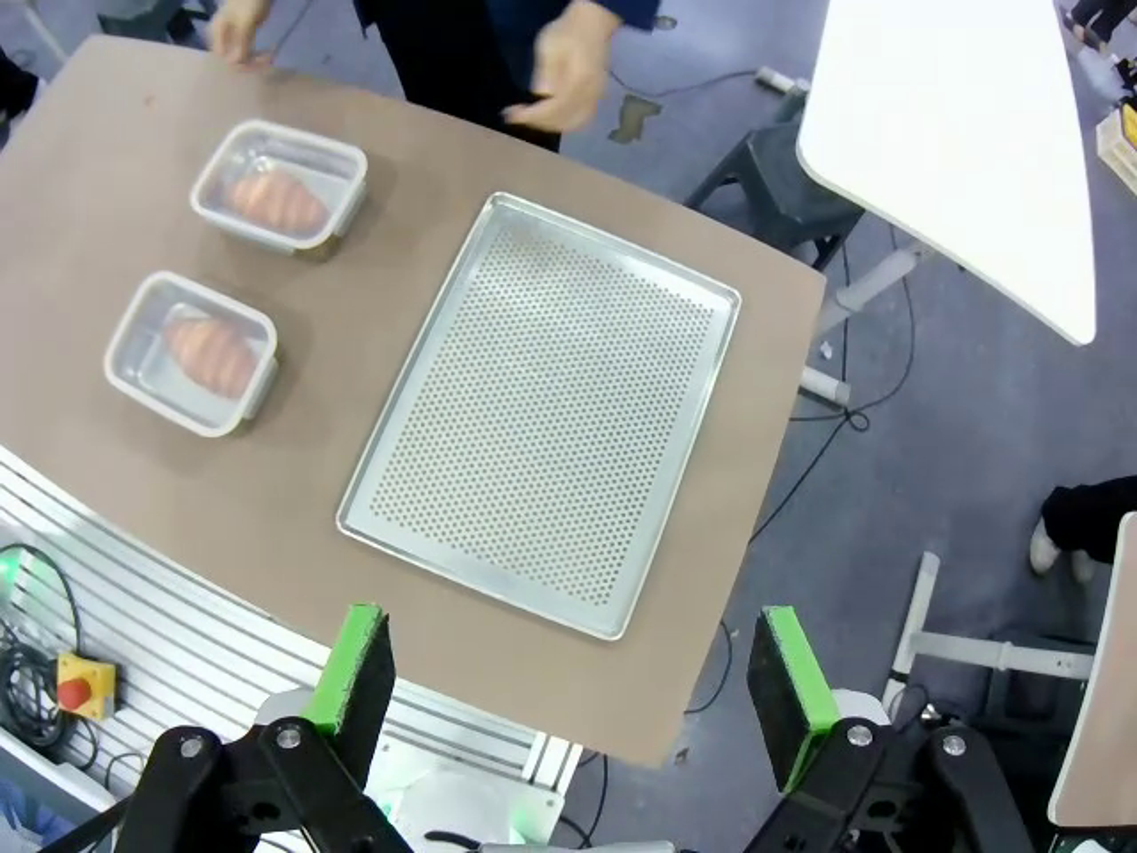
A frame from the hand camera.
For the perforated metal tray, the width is 0.303 meters.
